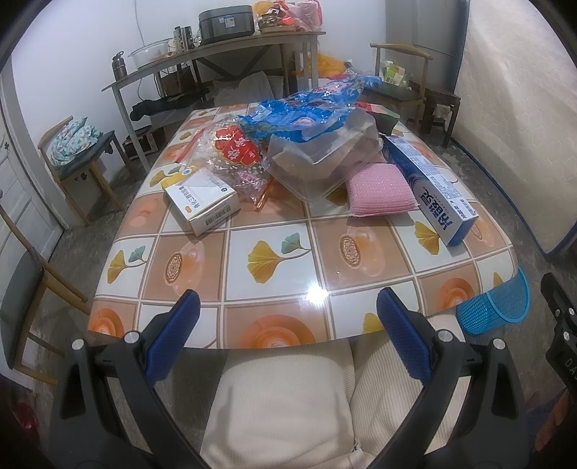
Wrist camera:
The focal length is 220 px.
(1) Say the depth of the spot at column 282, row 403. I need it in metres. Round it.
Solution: 0.15 metres
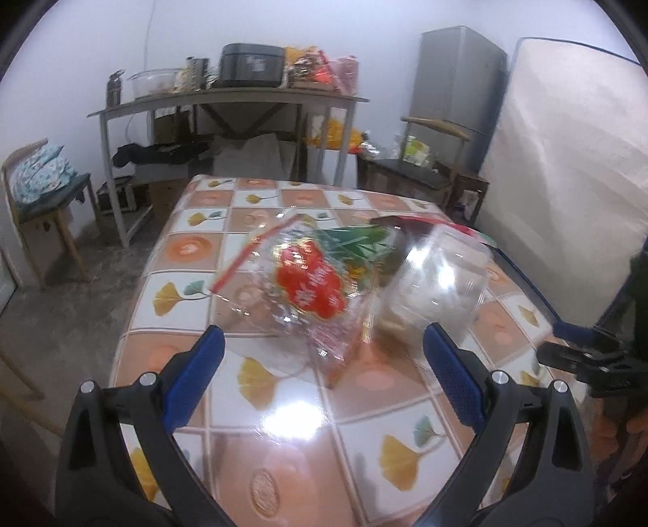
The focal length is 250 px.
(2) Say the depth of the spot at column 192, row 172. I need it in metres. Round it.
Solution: 1.00 metres
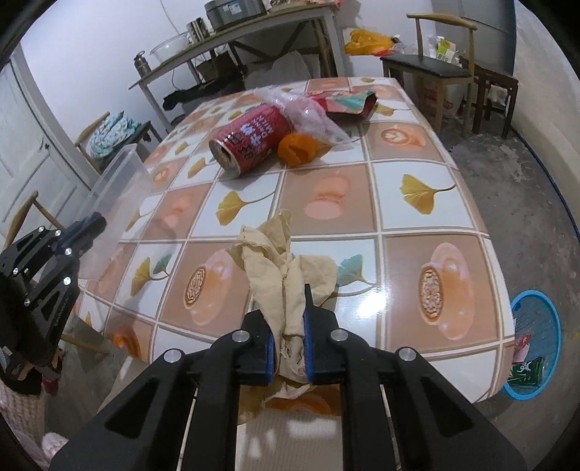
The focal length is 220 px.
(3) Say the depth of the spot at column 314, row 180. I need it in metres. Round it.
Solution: 0.23 metres
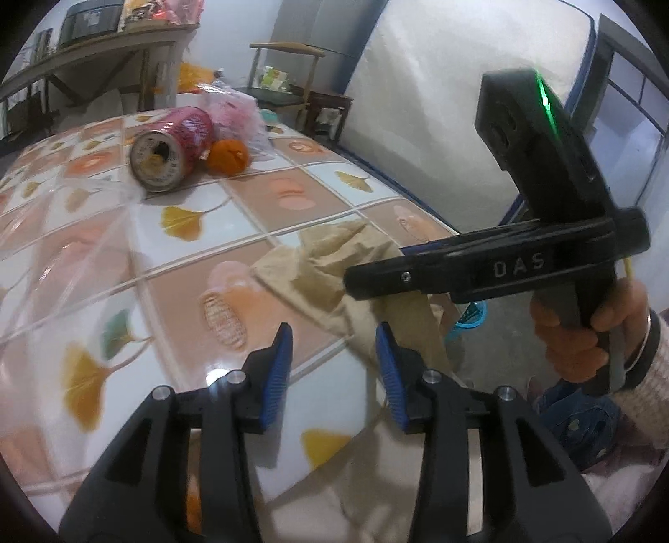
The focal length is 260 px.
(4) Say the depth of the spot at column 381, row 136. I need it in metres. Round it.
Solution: 1.52 metres
